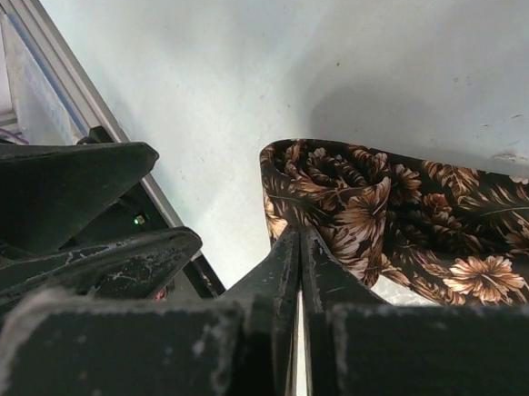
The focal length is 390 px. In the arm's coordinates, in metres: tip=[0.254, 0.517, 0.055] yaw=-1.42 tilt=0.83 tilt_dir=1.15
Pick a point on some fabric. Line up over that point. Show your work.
Fabric: pixel (481, 237)
Where the gripper would land: (364, 190)
Gap right in the picture ≈ 0.054 m
Gap up in the picture ≈ 0.000 m
Picture right, in the arm's axes = (cos(yaw), sin(yaw)) = (cos(-1.42), sin(-1.42)) = (0.150, -0.989)
Picture up, in the arm's axes = (-sin(yaw), cos(yaw)) = (0.989, 0.150)
Move = gap right × picture right + gap up × picture up = 0.054 × (0.150, -0.989) + 0.000 × (0.989, 0.150) = (0.008, -0.053) m
Target = tip + move = (0.254, 0.517) + (0.008, -0.053) = (0.262, 0.464) m
Length of the move = √(0.008² + (-0.053)²) = 0.054 m
Lined up before the move (within 0.02 m)? 0.054 ≥ 0.02, so no
